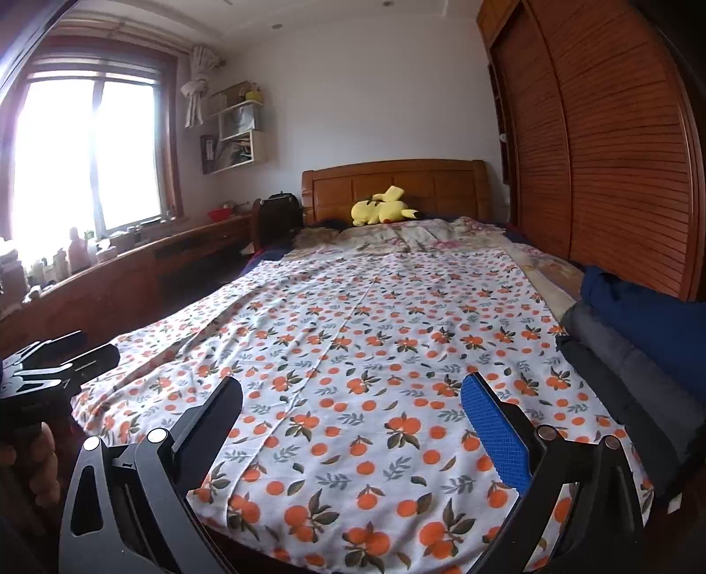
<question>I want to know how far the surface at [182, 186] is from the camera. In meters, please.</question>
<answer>About 1.775 m</answer>
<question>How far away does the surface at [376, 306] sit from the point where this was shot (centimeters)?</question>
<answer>About 73.5 cm</answer>
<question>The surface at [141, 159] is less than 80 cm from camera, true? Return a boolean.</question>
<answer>False</answer>
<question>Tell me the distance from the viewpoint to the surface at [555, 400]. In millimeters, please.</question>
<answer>About 310 mm</answer>
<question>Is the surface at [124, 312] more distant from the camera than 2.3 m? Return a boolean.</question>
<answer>False</answer>
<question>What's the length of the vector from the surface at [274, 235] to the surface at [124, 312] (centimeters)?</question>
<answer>About 104.7 cm</answer>
